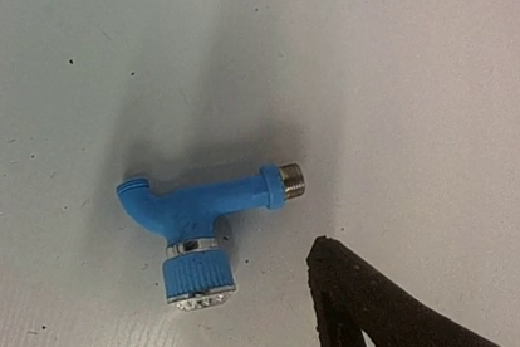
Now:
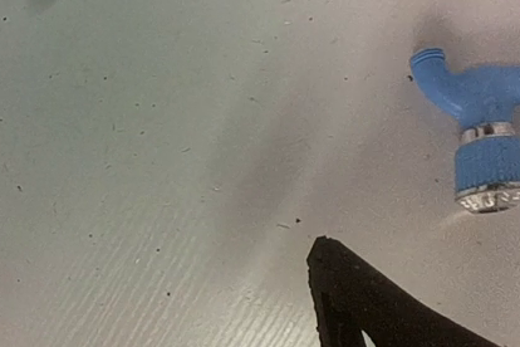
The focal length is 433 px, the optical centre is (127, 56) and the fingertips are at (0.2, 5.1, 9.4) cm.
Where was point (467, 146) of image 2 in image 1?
[172, 260]
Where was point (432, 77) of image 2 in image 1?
[137, 203]
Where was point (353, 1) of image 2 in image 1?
[68, 138]
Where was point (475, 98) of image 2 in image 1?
[174, 220]
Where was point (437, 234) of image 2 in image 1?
[164, 326]
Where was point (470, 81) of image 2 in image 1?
[170, 203]
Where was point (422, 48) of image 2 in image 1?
[128, 178]
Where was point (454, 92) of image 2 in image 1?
[156, 215]
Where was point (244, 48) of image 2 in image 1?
out of view
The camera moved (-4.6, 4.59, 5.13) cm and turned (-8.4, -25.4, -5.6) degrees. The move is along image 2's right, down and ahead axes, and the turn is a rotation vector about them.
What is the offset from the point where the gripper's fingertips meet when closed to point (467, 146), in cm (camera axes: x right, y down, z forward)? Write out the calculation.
Same point in image 1: (172, 260)
Lens distortion: too large to triangulate
Depth by eye: about 15.1 cm
Right of the camera: about 15.4 cm
Down from the camera: about 4.1 cm
From the fingertips = (right, down, depth) - fingertips = (15.4, 4.1, 15.1) - (0.2, 5.1, 9.4) = (15.2, -1.0, 5.7) cm
Would closing now pinch that exact spot? no
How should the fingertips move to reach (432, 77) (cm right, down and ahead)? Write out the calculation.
Same point in image 1: (137, 203)
Lens distortion: too large to triangulate
Depth by eye: about 17.7 cm
Right of the camera: about 15.0 cm
Down from the camera: about 1.0 cm
From the fingertips = (right, down, depth) - fingertips = (15.0, 1.0, 17.7) - (0.2, 5.1, 9.4) = (14.8, -4.1, 8.3) cm
Would closing now pinch that exact spot? no
